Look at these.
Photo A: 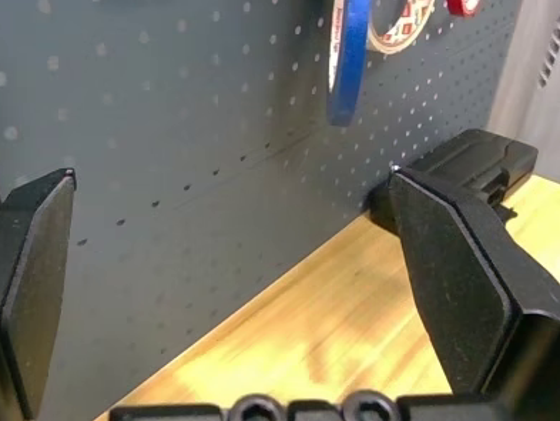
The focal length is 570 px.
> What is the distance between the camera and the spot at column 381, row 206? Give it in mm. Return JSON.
{"value_mm": 527}
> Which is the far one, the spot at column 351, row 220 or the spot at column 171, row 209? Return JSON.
{"value": "spot at column 351, row 220"}
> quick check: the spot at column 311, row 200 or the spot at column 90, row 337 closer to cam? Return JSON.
{"value": "spot at column 90, row 337"}
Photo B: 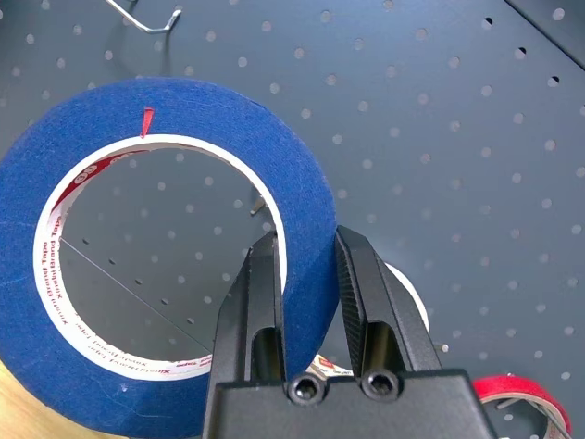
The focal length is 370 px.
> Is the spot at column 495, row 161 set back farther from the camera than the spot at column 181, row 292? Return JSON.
{"value": false}
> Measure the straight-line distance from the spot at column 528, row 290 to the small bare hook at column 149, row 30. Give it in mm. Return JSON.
{"value_mm": 286}
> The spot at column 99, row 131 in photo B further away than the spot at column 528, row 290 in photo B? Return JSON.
{"value": false}
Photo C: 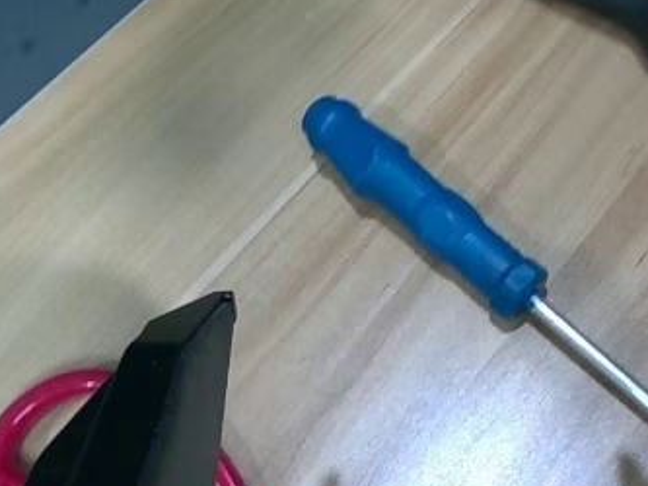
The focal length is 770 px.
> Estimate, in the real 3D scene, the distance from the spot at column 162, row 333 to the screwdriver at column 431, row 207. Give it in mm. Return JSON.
{"value_mm": 125}
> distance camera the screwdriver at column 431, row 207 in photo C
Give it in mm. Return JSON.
{"value_mm": 221}
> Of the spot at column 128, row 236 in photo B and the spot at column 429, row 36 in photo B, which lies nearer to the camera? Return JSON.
{"value": "spot at column 429, row 36 in photo B"}
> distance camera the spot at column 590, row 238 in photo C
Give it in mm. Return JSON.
{"value_mm": 231}
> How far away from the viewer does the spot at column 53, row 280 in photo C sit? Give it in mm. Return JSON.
{"value_mm": 249}
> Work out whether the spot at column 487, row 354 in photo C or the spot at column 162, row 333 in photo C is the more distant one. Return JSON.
{"value": "spot at column 487, row 354 in photo C"}
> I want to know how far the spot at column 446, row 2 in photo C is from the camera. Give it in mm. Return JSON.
{"value_mm": 268}
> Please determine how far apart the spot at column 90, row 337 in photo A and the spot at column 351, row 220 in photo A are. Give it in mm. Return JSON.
{"value_mm": 279}
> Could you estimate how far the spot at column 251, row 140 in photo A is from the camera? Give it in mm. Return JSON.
{"value_mm": 334}
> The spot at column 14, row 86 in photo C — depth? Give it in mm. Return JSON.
{"value_mm": 262}
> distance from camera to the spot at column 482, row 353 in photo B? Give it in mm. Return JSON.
{"value_mm": 231}
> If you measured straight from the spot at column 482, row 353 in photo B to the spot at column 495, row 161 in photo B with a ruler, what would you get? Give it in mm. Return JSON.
{"value_mm": 120}
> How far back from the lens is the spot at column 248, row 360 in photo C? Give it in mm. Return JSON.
{"value_mm": 225}
